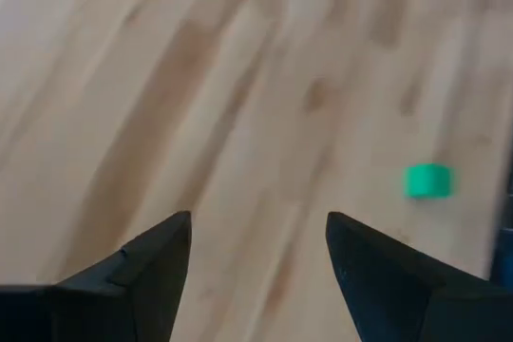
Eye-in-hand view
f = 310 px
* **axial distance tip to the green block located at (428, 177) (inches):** 7
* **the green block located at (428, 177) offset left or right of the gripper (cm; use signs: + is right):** +18
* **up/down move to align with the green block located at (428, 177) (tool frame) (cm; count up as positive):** -5
